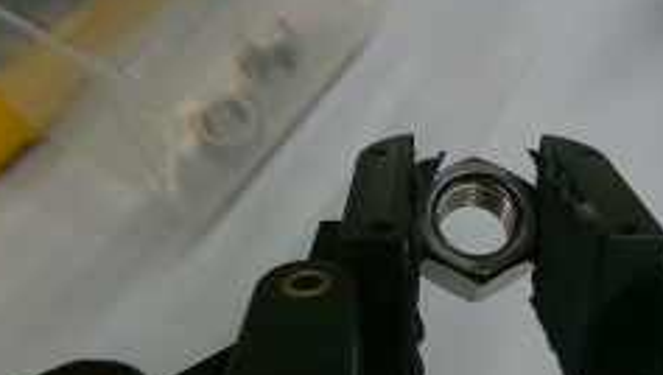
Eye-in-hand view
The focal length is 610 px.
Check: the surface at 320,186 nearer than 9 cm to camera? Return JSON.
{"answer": false}
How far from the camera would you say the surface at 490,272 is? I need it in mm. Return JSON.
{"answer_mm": 85}
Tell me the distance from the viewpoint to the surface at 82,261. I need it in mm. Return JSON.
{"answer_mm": 219}
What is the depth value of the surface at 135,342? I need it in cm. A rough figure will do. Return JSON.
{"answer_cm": 20}
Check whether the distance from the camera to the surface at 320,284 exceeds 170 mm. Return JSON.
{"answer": false}
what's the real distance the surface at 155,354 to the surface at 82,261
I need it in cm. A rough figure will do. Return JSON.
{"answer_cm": 4}
